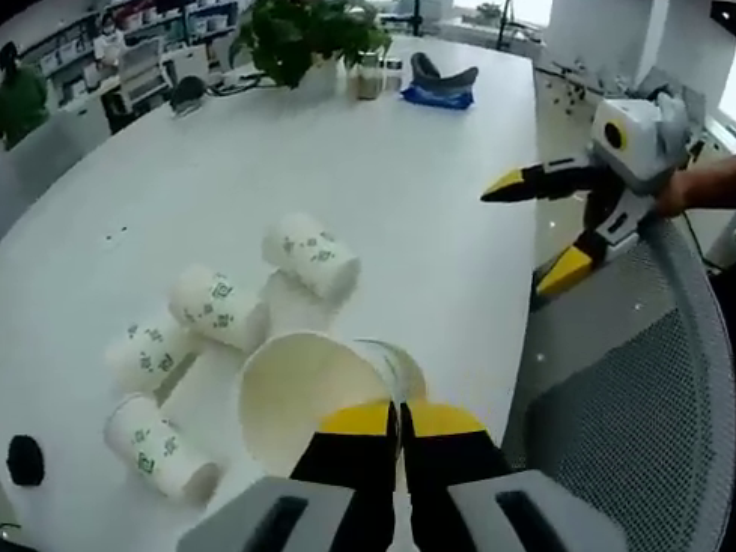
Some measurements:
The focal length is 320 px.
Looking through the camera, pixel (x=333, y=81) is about 28.1 in away.
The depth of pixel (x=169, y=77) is 81.2 in.
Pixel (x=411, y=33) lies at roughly 66.5 in from the camera.
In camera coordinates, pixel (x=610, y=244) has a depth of 7.5 in.
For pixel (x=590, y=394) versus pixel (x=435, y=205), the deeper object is pixel (x=435, y=205).
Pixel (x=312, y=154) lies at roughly 20.6 in from the camera.
